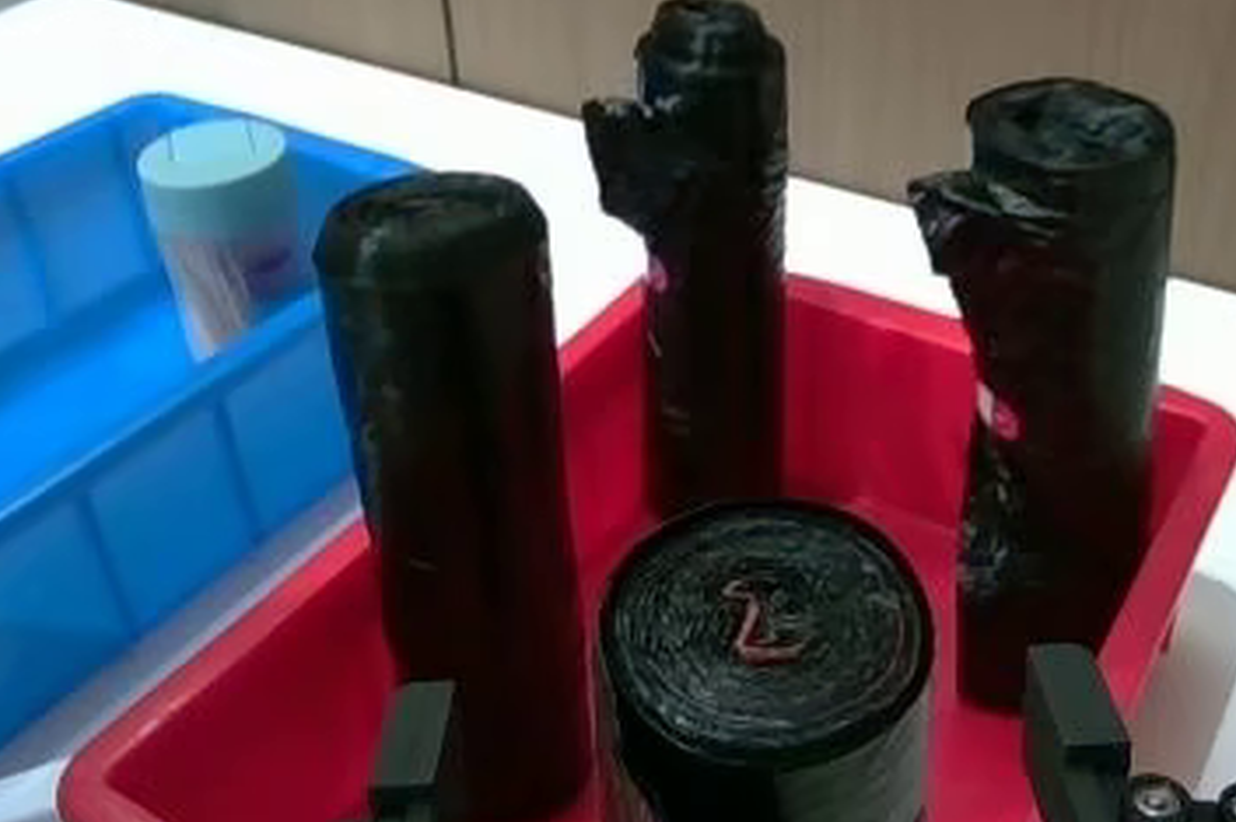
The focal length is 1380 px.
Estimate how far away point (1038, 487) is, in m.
0.331
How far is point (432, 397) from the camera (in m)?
0.268
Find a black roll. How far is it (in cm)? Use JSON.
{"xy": [432, 257], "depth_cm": 25.6}
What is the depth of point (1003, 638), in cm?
34.7
